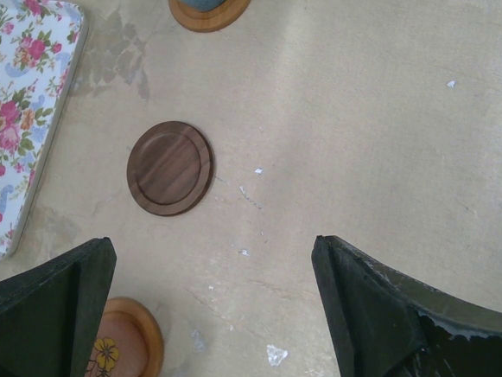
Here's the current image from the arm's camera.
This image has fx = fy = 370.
Moving sideways, through which edge could the dark brown coaster at <171, 158> leave the frame only after the longer trip: left or right?
(A) right (B) left
Answer: (A)
To reach the dark brown coaster at <171, 158> from the image centre, should the gripper move towards or away from the image's left edge?
(A) away from (B) towards
Answer: (B)
